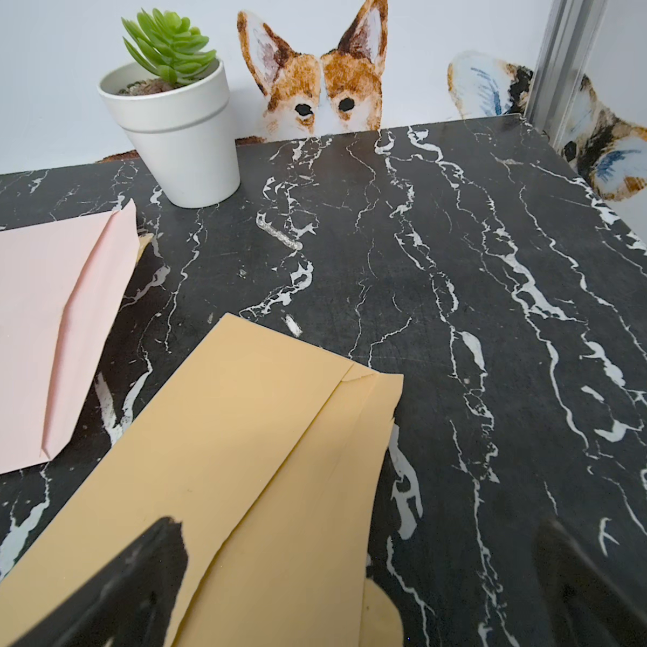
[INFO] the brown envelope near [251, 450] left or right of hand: left
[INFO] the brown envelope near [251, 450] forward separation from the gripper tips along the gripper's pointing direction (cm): 7.4
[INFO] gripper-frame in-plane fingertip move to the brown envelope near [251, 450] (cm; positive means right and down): [-5.6, 4.5]
